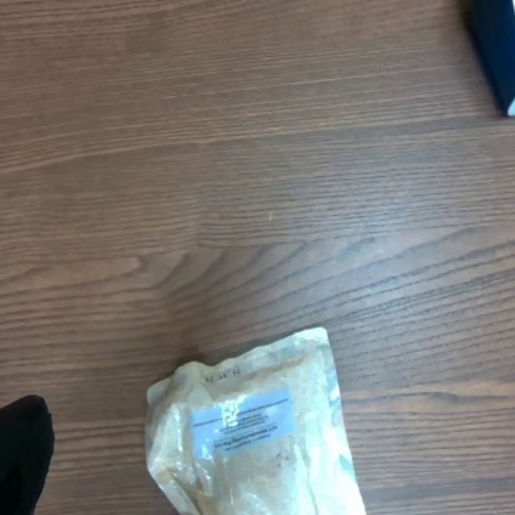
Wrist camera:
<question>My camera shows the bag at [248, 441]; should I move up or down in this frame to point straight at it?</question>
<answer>To line up on the bag, the camera view shows the gripper should go down.</answer>
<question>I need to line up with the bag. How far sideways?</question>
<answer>The arm's lateral step to align the jaws with the bag is 2.9 cm to the left.</answer>
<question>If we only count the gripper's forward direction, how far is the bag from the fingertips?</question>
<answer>The axial distance from the jaws to the bag is 16.6 cm.</answer>
